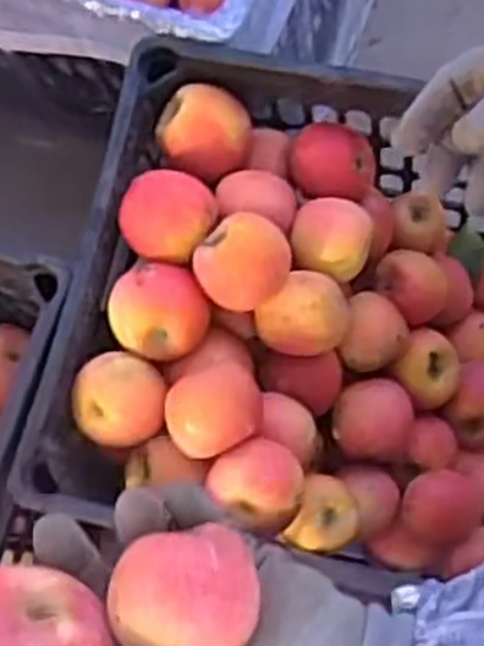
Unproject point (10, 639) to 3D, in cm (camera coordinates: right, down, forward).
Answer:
(-8.1, 11.1, 33.7)

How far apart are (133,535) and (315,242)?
362 mm

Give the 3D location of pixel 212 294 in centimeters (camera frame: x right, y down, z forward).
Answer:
(-2.0, -1.9, 66.2)

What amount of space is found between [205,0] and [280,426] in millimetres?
354

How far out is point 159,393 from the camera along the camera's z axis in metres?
0.660

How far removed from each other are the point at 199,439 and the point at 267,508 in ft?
0.207

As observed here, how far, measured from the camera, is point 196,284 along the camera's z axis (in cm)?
67.3

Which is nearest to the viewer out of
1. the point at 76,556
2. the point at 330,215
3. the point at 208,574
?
the point at 208,574

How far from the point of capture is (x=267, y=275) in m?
0.659

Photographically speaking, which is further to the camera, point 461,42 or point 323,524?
point 461,42

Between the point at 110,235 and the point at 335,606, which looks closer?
the point at 335,606

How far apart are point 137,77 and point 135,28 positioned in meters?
0.044

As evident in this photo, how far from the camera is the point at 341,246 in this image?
0.695 metres

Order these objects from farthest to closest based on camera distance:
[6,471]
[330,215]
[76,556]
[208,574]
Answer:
[330,215], [6,471], [76,556], [208,574]

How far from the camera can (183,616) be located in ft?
1.128

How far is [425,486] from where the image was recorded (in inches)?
28.50

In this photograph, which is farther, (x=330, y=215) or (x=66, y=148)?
(x=66, y=148)

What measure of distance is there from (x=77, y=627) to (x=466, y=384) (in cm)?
51.3

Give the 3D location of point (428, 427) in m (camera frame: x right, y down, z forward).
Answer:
(0.150, 0.084, 0.757)

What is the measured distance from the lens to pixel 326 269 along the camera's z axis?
694 millimetres

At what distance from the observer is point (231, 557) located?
1.188 ft

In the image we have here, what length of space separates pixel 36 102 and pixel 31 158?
2.23 inches

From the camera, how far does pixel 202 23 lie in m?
0.722
